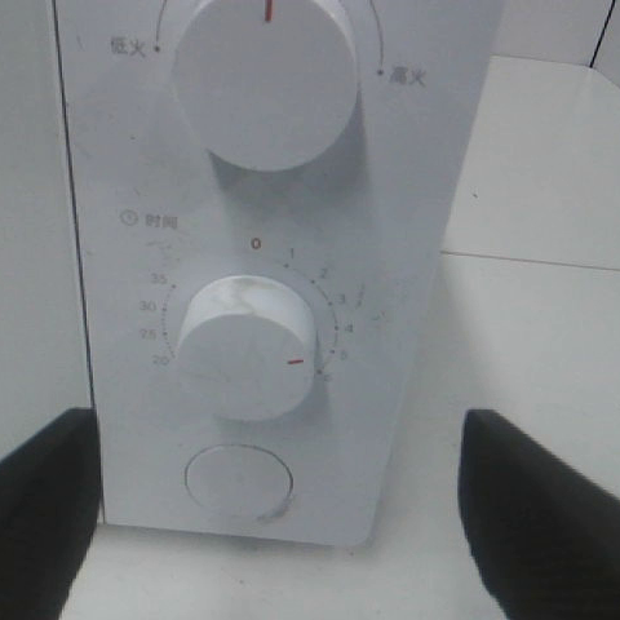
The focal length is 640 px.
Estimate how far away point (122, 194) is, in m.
0.161
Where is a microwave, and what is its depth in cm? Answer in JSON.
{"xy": [160, 213], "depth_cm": 16.3}
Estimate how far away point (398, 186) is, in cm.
15.7
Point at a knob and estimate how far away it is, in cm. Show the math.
Pixel: (264, 67)
Opposite edges: (175, 85), (357, 85)
Size in the image = 357 − 175 = 182 px
Actual size ≈ 3.7 cm
Depth = focal length × actual size / size in the image = 640 × 3.7 / 182 = 13.0 cm
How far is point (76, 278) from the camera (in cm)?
17.6
